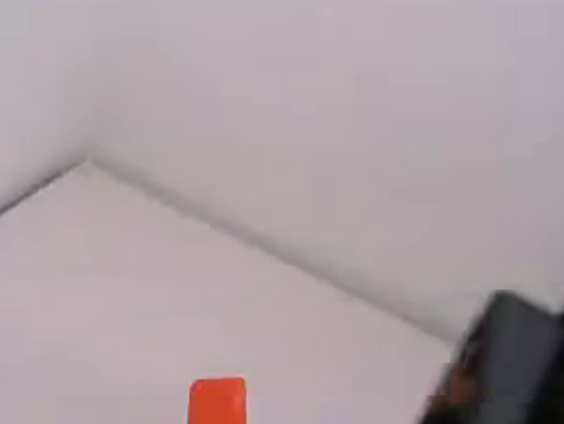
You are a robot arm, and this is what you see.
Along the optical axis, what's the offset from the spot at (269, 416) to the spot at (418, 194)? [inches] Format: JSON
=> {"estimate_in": 7.2}
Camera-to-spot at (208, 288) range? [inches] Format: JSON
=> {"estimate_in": 35.7}
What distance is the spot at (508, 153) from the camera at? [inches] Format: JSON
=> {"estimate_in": 35.2}
